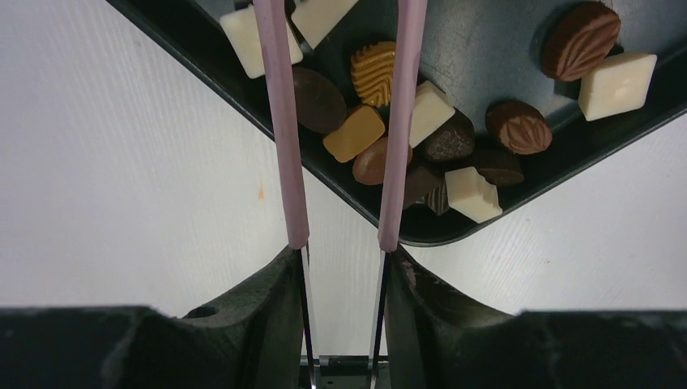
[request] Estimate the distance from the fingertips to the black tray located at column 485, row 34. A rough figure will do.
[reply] approx. 12 centimetres
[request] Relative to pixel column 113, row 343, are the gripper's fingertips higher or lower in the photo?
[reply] higher
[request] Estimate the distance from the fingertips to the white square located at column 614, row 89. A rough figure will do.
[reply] approx. 15 centimetres
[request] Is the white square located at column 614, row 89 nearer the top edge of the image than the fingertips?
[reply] yes
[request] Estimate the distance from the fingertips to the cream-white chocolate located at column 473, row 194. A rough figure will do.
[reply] approx. 8 centimetres
